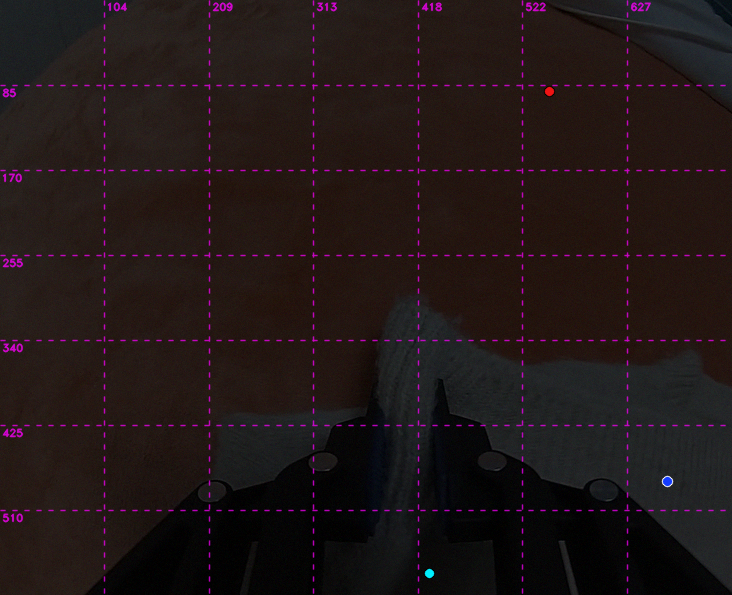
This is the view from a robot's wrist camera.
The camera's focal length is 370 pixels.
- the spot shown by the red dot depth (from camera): 26 centimetres
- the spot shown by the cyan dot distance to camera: 9 centimetres
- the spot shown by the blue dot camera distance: 11 centimetres
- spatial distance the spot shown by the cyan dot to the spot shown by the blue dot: 12 centimetres
